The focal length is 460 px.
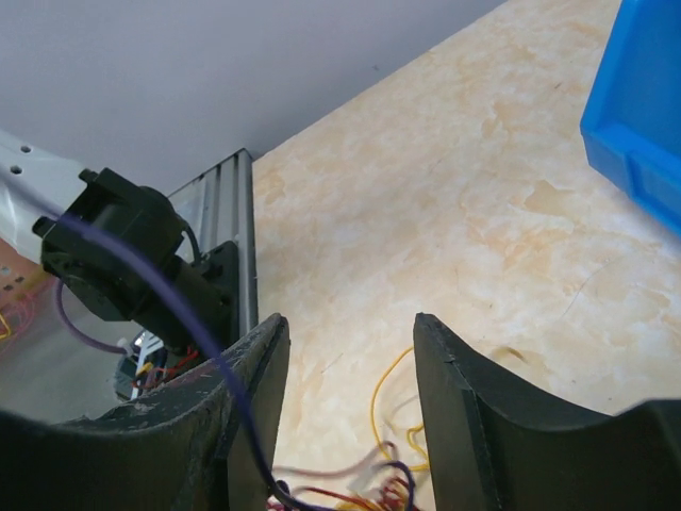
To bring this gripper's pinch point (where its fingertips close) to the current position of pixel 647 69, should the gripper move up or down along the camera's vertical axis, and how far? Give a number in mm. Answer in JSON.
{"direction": "up", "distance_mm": 120}

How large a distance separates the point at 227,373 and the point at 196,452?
3.0 cm

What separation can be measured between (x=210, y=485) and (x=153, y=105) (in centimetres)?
61.7

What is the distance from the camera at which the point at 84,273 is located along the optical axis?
32.2 cm

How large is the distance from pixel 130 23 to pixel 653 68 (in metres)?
0.538

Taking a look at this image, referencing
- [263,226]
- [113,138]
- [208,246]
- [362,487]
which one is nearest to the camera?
[362,487]

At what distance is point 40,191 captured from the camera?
1.048 feet

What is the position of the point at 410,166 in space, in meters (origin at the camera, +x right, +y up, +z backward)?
(0.065, 0.082, -0.422)

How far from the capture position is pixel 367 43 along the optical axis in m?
0.589

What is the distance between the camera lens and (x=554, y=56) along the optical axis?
0.412 m

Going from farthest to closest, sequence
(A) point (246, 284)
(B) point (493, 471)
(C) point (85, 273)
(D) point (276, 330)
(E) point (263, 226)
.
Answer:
(E) point (263, 226), (A) point (246, 284), (C) point (85, 273), (D) point (276, 330), (B) point (493, 471)

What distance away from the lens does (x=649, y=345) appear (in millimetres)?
217

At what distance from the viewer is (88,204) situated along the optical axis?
332mm

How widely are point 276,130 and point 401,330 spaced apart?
42.6 centimetres

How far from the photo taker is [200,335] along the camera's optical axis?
1.282 feet

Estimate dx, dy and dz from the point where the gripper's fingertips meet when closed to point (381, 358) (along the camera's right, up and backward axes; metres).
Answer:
(0.023, -0.046, -0.152)

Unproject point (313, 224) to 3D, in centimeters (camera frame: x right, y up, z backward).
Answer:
(-2.5, 3.0, -44.5)

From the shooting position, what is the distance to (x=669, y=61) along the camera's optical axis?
0.232 meters

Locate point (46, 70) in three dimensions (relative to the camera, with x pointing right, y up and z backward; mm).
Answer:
(-346, 218, -559)

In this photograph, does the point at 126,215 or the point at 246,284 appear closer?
the point at 126,215

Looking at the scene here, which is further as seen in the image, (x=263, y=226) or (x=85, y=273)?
(x=263, y=226)

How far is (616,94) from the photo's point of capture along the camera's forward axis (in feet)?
0.783

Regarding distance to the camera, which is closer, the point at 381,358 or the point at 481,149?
the point at 381,358

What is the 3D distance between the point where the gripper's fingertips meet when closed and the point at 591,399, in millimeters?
144

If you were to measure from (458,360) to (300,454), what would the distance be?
0.218m

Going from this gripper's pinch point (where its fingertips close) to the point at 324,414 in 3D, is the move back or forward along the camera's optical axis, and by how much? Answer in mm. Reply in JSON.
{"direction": "forward", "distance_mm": 148}

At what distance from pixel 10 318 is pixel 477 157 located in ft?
2.148
